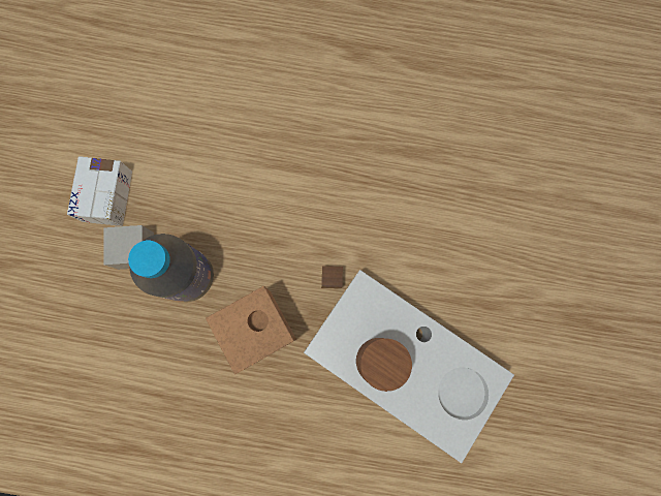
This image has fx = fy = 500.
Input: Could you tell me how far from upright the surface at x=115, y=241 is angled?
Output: 90°
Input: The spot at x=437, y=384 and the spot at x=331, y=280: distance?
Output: 14.7 cm
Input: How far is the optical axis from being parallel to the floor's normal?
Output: 10°
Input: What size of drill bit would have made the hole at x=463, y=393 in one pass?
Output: 4.9 cm
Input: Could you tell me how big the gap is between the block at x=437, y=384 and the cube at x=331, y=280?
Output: 0.5 cm
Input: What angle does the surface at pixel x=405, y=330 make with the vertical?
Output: 90°
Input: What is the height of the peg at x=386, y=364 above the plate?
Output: 5.2 cm
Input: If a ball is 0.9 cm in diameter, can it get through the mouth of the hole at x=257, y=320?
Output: yep
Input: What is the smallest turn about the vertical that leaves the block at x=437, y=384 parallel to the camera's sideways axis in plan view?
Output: 34°
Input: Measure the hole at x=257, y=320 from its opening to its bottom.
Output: 1.4 cm
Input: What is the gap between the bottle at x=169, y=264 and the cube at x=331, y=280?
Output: 11.6 cm
